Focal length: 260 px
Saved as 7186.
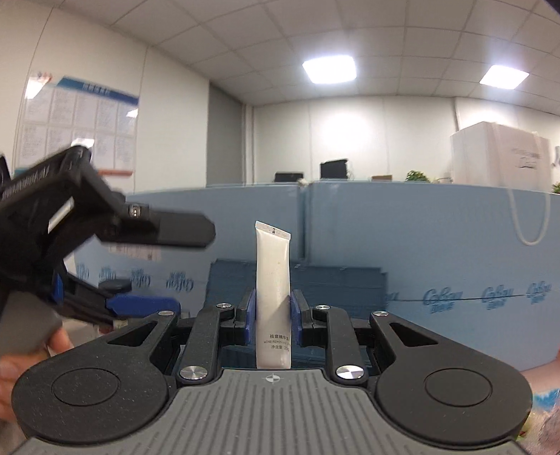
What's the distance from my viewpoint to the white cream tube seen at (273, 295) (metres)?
0.13
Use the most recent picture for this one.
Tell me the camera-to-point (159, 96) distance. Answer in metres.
2.33
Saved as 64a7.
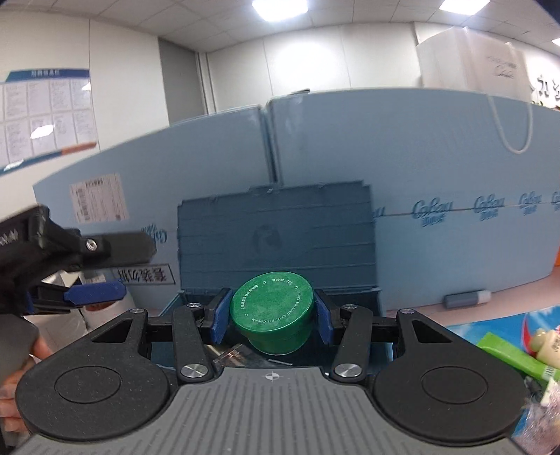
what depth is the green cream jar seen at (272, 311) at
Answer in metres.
0.12
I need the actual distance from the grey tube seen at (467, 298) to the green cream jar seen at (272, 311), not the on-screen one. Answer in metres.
0.31
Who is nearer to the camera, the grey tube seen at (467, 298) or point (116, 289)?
point (116, 289)
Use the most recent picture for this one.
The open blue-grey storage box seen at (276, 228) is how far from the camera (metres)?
0.25
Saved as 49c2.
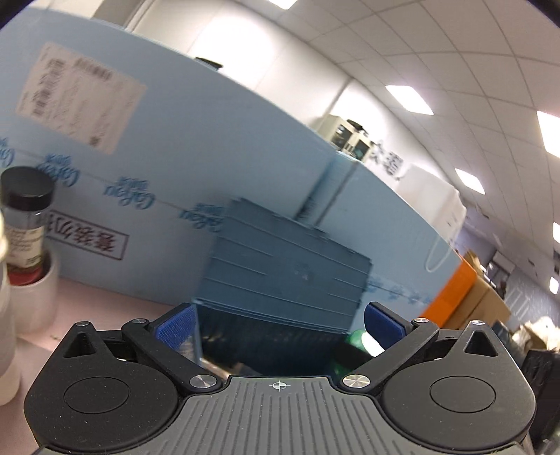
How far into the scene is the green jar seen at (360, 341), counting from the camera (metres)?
0.30
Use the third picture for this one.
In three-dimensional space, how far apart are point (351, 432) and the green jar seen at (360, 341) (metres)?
0.29
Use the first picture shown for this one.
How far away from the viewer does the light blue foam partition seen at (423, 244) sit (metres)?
0.27
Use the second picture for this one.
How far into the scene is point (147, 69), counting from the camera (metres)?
2.40
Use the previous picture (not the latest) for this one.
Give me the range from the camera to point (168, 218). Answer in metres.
0.34
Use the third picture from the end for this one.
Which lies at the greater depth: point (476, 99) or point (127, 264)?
point (476, 99)
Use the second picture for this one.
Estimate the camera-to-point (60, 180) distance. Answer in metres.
0.34
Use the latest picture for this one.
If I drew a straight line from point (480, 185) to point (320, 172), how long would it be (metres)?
5.22
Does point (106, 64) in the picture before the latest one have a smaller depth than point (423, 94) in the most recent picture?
Yes.
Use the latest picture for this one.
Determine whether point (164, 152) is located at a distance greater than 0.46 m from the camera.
No.
